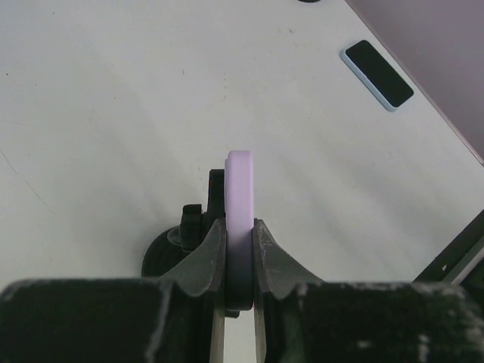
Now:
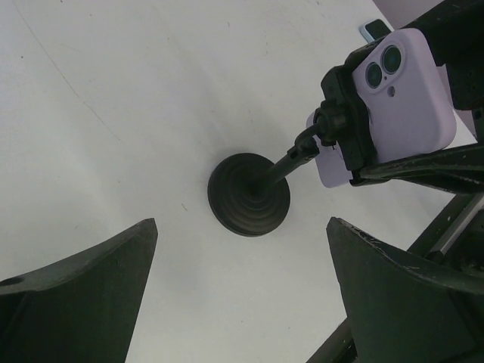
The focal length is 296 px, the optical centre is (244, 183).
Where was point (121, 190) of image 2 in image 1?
[52, 269]
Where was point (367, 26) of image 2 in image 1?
[347, 51]
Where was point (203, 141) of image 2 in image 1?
[144, 207]
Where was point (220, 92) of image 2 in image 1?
[167, 150]
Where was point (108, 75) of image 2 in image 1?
[48, 146]
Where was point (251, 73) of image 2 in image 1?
[204, 124]
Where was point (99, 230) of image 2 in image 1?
hidden
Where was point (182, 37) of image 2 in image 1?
[130, 94]
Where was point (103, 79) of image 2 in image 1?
[42, 150]
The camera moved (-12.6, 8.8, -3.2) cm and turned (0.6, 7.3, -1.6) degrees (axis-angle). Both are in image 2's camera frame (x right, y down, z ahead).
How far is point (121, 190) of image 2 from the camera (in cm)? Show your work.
Same point in image 1: (52, 269)
Lens distortion: small
Corrected for the turn = (52, 269) rotated by (-0.6, -7.3, 1.6) degrees = (-10, 275)
Shift in x = -10 − 121 = -131 px
Pixels from centre = -10 − 244 = -254 px
Depth = (focal length × move right − pixels from centre × move ahead) / shift = (296 × (-12.6) − (-254) × (-3.2)) / (-131) = (-3729.6 − 812.8) / (-131) = -4542.4 / (-131) = 34.7 cm
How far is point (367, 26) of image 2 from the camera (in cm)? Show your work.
Same point in image 1: (347, 51)
Lens distortion: small
Corrected for the turn = (347, 51) rotated by (-0.6, -7.3, 1.6) degrees = (309, 62)
Shift in x = 309 − 367 = -58 px
Pixels from centre = 309 − 244 = 65 px
Depth = (focal length × move right − pixels from centre × move ahead) / shift = (296 × (-12.6) − 65 × (-3.2)) / (-58) = (-3729.6 − (-208)) / (-58) = -3521.6 / (-58) = 60.7 cm
